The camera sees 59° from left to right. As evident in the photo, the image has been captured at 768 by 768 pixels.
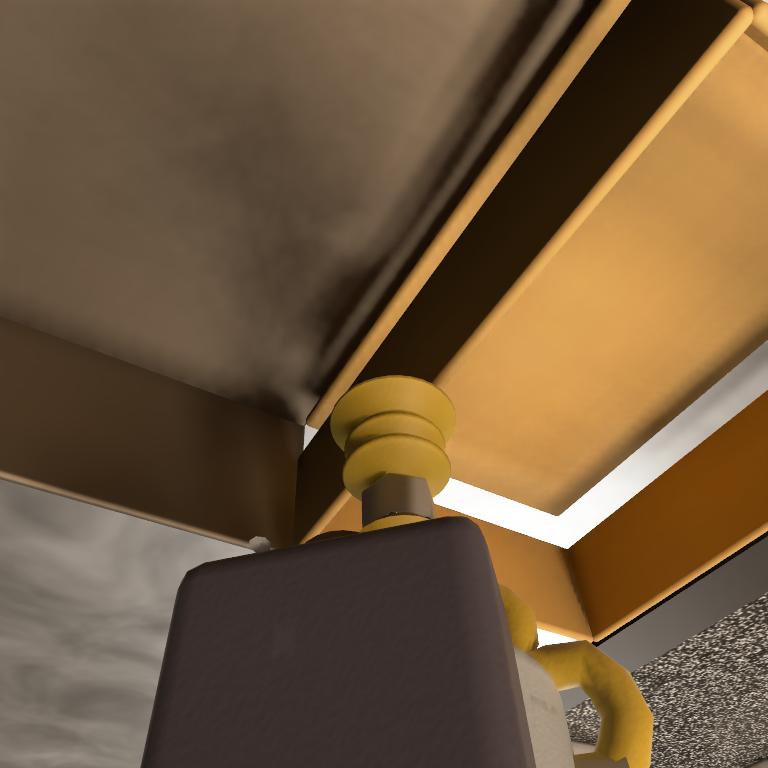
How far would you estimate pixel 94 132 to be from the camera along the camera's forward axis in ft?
0.52

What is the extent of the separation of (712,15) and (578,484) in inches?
6.58

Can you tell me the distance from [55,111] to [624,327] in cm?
15.6

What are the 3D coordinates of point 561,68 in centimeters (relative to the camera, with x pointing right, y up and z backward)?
(3.8, 6.8, -14.7)

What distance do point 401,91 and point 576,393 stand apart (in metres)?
0.10

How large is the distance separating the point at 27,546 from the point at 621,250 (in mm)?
245

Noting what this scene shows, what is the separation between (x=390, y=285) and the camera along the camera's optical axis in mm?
191

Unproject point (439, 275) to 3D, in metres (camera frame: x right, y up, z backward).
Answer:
(0.013, 0.025, -0.158)

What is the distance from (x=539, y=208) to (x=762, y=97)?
0.07 meters

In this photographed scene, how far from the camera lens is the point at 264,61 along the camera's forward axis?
0.15m

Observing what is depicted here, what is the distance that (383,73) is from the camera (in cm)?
15.3

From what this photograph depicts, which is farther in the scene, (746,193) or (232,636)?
(746,193)

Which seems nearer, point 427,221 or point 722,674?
point 427,221

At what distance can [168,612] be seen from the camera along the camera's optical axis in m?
0.31

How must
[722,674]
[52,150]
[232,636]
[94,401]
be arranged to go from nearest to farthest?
[232,636], [52,150], [94,401], [722,674]

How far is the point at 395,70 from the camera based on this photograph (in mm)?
153

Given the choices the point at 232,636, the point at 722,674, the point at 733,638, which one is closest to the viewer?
the point at 232,636

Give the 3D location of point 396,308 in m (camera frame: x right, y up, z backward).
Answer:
(0.003, 0.021, -0.187)

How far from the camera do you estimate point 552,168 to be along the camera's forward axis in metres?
0.13

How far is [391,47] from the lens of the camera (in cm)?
15.0

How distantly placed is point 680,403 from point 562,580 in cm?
7.0

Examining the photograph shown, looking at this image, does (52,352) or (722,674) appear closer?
(52,352)

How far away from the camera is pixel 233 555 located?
0.28 m
